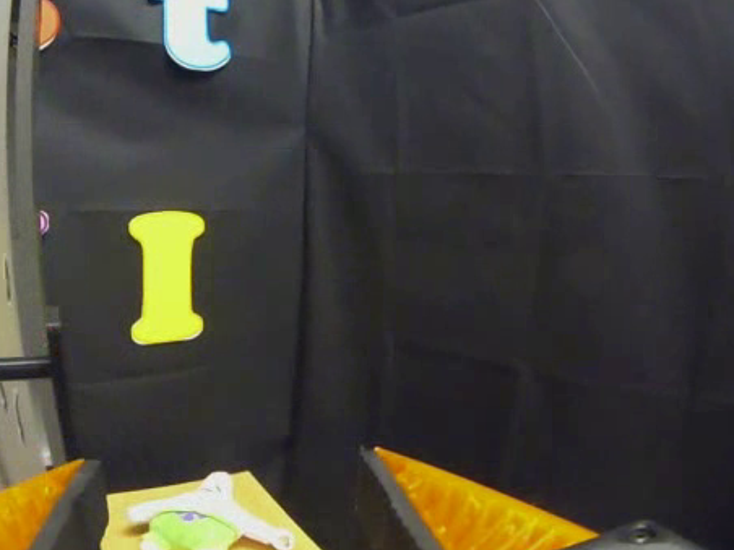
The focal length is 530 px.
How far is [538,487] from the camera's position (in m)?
0.866

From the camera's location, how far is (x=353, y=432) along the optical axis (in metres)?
1.233

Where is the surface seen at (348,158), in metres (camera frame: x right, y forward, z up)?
(-0.036, 1.183, 0.302)

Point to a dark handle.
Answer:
(17, 369)

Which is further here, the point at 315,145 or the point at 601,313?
the point at 315,145

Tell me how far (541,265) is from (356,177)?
1.635ft

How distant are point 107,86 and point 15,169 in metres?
0.658

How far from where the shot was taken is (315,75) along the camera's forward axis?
123.9 cm

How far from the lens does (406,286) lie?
3.568ft

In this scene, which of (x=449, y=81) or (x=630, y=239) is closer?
(x=630, y=239)

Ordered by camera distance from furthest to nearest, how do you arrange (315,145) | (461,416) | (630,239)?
(315,145) → (461,416) → (630,239)

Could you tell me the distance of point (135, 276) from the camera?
1013 millimetres

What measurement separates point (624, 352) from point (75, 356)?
3.289ft

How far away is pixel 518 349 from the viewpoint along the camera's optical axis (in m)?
0.898

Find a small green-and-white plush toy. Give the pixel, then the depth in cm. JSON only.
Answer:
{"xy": [205, 526], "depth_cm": 70.3}

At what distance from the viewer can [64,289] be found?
916 millimetres

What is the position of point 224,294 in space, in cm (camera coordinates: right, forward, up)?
(-31.5, 115.9, -5.2)

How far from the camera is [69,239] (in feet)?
2.984

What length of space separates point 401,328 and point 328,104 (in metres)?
0.621
